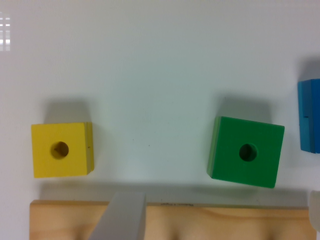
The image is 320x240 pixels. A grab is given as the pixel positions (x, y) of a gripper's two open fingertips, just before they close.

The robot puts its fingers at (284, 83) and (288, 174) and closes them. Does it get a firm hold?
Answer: No

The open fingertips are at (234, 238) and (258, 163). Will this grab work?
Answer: No

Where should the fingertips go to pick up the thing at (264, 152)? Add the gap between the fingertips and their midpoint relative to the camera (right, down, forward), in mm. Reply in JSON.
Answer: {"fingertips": [[199, 143], [282, 156]], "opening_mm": 81, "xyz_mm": [78, 30, 299]}

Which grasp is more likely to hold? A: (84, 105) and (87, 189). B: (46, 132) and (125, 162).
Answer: A

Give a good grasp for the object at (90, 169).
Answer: [[29, 149], [103, 146]]

